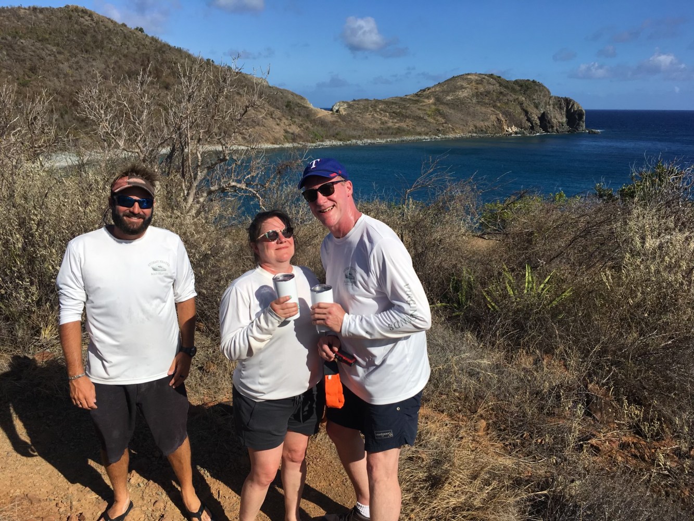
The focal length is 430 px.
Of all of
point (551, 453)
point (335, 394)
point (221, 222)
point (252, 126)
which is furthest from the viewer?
point (252, 126)

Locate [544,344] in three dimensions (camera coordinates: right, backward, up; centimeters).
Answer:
(198, -433, -84)

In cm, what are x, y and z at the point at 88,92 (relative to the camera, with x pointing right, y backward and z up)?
(-484, -811, 315)

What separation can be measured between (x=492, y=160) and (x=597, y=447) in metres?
48.7

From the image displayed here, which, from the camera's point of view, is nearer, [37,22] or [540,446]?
[540,446]

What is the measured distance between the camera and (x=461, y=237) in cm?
684

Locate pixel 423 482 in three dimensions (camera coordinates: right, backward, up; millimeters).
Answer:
(479, -2725, -1399)

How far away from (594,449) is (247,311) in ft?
9.23

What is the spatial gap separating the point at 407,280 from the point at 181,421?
4.94 feet

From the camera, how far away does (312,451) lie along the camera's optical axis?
312 centimetres

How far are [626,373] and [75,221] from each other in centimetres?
539

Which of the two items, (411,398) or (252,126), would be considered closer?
(411,398)

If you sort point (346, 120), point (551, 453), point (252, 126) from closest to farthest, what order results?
point (551, 453)
point (252, 126)
point (346, 120)

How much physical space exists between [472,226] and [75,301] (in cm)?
664

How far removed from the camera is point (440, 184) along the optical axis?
916 cm

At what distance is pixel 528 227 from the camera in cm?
665

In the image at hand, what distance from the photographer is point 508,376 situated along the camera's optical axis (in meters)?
3.81

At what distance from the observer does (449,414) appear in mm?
3527

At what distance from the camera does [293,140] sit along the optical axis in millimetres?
51375

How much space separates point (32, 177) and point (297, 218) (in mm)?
4655

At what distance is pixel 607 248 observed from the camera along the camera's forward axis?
5.43m

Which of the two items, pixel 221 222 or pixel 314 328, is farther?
pixel 221 222

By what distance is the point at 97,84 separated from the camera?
7953 millimetres
